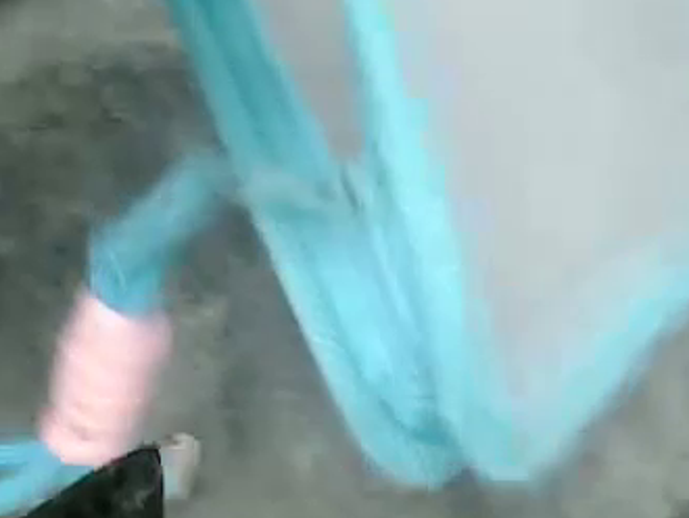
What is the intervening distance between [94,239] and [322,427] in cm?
7.6

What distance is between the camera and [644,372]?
0.28 metres

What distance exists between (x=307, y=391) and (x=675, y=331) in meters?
0.12

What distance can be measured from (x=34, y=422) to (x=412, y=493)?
0.332ft

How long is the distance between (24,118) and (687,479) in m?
0.21

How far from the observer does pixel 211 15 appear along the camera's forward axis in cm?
17.3

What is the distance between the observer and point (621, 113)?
283mm

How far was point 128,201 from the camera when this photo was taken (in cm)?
23.5

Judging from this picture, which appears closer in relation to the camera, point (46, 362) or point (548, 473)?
point (46, 362)

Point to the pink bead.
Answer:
(107,379)

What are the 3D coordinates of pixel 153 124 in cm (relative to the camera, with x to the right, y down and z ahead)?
(-4.9, -3.4, 24.0)

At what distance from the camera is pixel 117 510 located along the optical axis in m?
0.11

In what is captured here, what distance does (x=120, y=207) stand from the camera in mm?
234

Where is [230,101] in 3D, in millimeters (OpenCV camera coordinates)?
(-21, -29, 176)

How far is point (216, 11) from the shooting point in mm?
173

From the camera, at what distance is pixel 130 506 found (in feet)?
0.37
